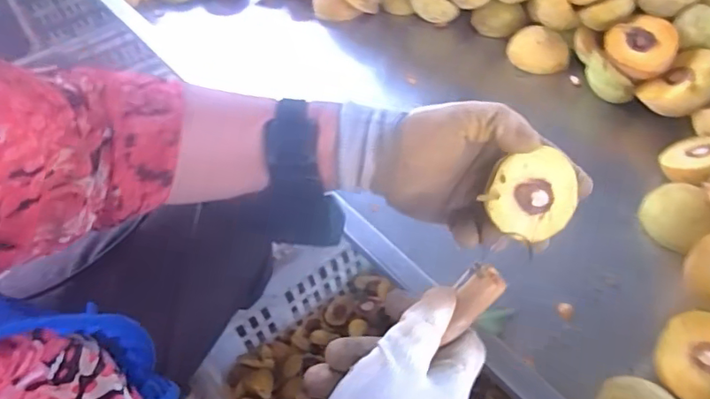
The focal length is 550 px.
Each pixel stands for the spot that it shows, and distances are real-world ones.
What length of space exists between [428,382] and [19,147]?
0.246 meters

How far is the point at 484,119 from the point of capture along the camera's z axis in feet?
1.159

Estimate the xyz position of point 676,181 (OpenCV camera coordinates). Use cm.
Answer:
(29.9, -1.7, 48.8)

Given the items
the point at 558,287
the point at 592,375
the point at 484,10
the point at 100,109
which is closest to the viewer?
the point at 100,109

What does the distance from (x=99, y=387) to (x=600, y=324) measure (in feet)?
1.188

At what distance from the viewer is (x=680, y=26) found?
0.563m

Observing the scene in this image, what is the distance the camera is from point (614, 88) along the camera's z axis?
575 mm

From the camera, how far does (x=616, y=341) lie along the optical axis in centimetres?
42.4

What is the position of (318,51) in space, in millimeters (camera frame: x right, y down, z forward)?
(-49, -206, 761)

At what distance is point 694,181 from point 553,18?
0.869 ft

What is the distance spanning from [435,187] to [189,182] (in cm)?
17.2

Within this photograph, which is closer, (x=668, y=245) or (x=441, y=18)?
(x=668, y=245)

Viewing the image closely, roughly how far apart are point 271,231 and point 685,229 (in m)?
0.356

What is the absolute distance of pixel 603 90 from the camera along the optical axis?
0.585 meters

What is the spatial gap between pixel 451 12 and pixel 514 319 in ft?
1.426

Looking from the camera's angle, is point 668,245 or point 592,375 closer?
point 592,375

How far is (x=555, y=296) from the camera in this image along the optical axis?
1.500 ft

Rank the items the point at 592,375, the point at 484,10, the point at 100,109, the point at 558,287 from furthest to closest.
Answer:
the point at 484,10 > the point at 558,287 > the point at 592,375 > the point at 100,109

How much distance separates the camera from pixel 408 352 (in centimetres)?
29.1

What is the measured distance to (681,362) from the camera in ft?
1.235

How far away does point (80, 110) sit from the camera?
1.123ft

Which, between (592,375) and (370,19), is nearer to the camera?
(592,375)

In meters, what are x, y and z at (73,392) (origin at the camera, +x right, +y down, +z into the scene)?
(-0.139, 0.096, 0.282)
